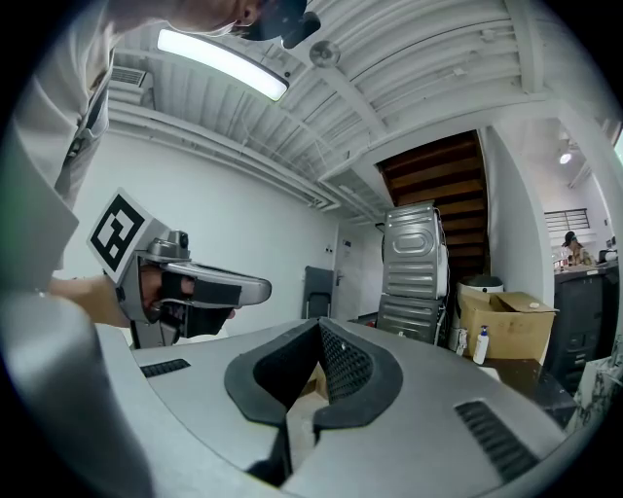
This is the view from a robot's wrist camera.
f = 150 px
> What's the camera's distance to point [256, 286] (centimetres)? No need to be exact.
Point [256, 286] sits about 13 cm away.
> What's the camera's distance to point [306, 209] (centimetres)? No need to be exact.
Depth: 252 cm.
> I want to know how far point [344, 181] is from the camera. Use centimetres. No need to be exact.
Depth: 230 cm.
> Which one is more in the foreground, point [386, 226] or point [366, 267]?
Point [386, 226] is closer.
> Give me the range from the camera to point [272, 118]. Use centimetres. No need to be exact.
About 130 cm from the camera.
> How far is point [233, 128] from where the picture was taken (centimetres)? No need to be exact.
140 cm or so.
> How far is it from point [386, 226] over to point [366, 267] (centimetres)? No need to be exact.
~245 cm
